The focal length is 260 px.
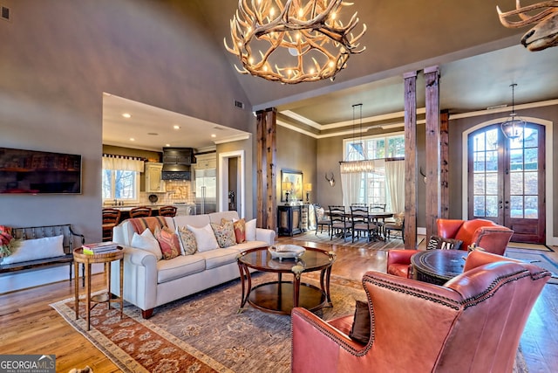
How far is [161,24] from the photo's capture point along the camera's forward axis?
16.2 ft

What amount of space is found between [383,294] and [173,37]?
19.3ft

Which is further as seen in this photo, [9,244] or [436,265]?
[9,244]

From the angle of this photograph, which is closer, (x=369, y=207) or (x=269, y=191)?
(x=269, y=191)

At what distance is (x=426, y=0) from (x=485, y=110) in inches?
182

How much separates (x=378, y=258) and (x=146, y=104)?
522 centimetres

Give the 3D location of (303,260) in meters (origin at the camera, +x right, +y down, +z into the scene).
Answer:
(0.27, 0.79, 2.79)

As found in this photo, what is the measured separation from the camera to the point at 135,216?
6.54 m

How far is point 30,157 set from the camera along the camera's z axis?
3.57m

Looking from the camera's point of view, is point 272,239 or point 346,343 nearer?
point 346,343

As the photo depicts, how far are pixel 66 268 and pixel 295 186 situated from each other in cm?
589

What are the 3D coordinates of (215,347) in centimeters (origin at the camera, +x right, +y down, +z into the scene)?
(-52, 133, 216)

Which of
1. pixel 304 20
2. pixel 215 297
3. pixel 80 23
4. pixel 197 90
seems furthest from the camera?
pixel 197 90

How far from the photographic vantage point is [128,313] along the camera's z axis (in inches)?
109

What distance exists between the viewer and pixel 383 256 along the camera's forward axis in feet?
17.0

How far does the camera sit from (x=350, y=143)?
8938 mm

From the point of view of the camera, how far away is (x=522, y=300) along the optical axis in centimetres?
100

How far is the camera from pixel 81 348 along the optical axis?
7.00 ft

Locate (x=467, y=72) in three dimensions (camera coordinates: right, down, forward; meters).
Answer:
(3.48, -2.09, 4.82)

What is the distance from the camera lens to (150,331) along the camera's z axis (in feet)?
7.82

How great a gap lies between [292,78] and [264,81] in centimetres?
298

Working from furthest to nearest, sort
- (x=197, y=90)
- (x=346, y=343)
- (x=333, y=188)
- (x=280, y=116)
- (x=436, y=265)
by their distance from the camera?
(x=333, y=188), (x=280, y=116), (x=197, y=90), (x=436, y=265), (x=346, y=343)

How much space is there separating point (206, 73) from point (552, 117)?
8152 mm
